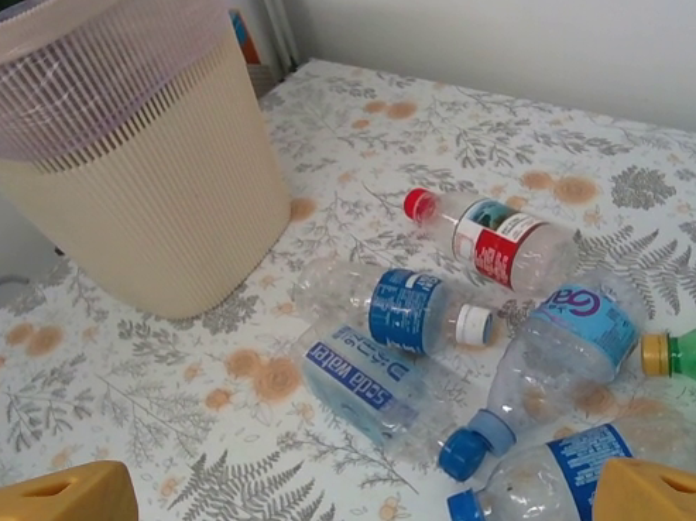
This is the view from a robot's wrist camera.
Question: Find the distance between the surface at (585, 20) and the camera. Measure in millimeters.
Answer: 613 millimeters

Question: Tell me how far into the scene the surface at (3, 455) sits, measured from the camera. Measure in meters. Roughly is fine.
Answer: 0.50 meters

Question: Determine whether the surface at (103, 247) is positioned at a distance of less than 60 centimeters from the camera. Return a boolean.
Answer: True

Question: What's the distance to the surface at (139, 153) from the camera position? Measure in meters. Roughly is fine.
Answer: 0.43 meters

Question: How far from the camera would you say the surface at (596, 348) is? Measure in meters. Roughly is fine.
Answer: 0.38 meters

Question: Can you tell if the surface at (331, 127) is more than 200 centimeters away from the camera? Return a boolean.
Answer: False

